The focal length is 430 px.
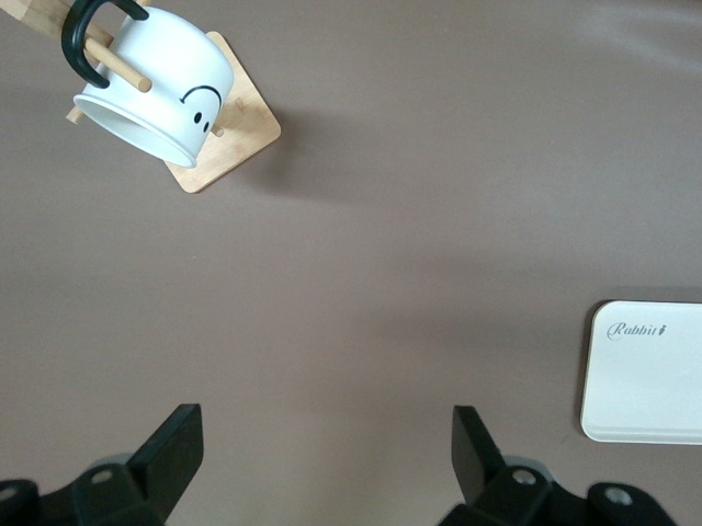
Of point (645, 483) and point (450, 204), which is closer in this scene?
point (450, 204)

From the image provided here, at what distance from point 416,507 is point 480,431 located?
632 mm

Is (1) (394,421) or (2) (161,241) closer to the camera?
(2) (161,241)

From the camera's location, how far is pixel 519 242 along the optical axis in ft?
2.01

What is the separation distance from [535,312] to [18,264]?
0.76 metres

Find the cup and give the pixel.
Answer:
[159, 92]

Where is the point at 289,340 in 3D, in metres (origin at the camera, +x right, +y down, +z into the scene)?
(-0.096, 0.107, 0.627)

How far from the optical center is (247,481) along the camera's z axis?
25.83 inches

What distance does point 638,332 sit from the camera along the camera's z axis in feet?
2.06

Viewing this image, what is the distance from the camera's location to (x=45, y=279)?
61.1 centimetres

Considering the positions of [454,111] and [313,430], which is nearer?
[454,111]

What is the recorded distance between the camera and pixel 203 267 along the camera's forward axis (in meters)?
0.61

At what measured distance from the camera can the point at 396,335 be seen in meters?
0.63

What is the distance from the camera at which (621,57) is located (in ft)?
1.90

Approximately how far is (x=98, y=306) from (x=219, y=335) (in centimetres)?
18.2

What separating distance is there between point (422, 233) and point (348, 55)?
265 millimetres

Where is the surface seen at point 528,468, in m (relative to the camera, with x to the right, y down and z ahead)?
(0.044, 0.051, 0.107)

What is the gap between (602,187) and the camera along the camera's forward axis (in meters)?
0.60
